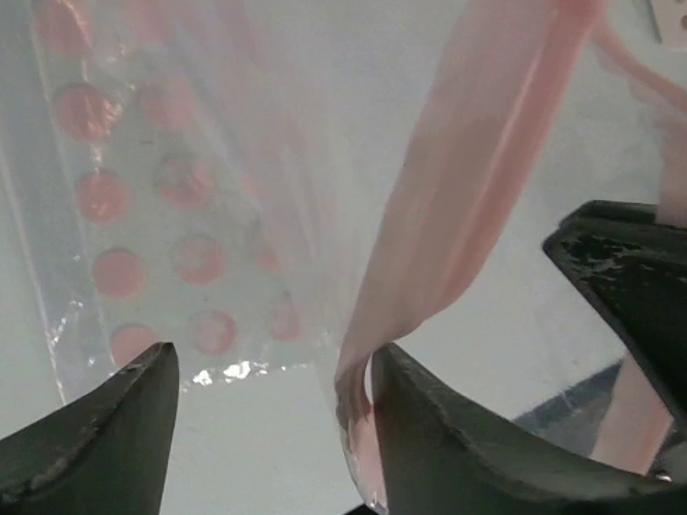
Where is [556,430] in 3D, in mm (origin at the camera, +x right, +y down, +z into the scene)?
(132, 108, 388)

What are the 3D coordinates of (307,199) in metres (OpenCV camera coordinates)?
(-0.020, -0.030, 0.316)

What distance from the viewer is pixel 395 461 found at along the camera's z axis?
0.111m

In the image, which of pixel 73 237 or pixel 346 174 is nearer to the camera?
pixel 73 237

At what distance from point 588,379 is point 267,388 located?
20.2cm

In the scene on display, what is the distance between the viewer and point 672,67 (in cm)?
36.0

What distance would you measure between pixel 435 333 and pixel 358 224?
0.265ft

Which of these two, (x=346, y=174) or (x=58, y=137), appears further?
(x=346, y=174)

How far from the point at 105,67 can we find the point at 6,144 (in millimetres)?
59

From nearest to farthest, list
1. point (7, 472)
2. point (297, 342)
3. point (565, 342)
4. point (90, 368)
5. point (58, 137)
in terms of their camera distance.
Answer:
1. point (7, 472)
2. point (58, 137)
3. point (90, 368)
4. point (297, 342)
5. point (565, 342)

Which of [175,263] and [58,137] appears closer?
[58,137]

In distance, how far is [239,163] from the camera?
303mm

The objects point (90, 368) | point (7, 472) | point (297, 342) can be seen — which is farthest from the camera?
point (297, 342)

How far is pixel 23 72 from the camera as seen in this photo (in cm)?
26.6

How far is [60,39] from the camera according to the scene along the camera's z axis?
26.9 cm

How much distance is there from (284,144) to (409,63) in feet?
0.252

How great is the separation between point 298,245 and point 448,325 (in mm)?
102

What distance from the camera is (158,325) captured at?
0.307 meters

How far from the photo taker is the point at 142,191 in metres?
0.292

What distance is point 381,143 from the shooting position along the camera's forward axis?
32.2cm

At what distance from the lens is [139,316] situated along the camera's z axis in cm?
30.3

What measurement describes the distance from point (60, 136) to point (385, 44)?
16.7 centimetres

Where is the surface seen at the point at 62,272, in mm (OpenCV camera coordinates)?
(-141, 7, 287)
